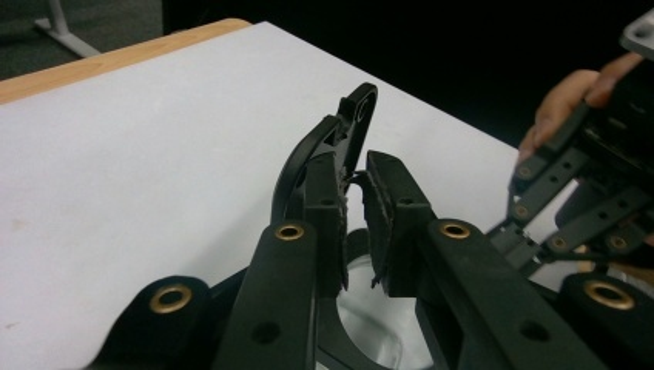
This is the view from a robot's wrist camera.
| the point at (65, 228) depth estimate | 0.225 m. |
| farther target (the point at (239, 315), the point at (465, 204)) | The point at (465, 204). |
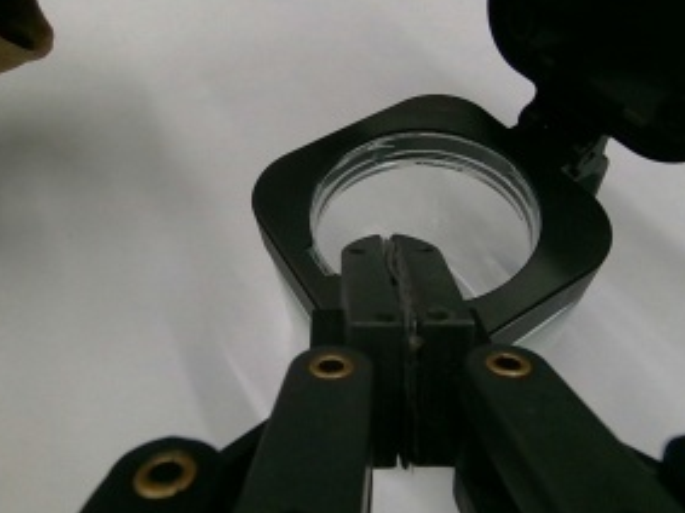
| the point at (100, 216) depth estimate | 0.243 m. |
| farther target (the point at (146, 88), the point at (117, 400)) | The point at (146, 88). |
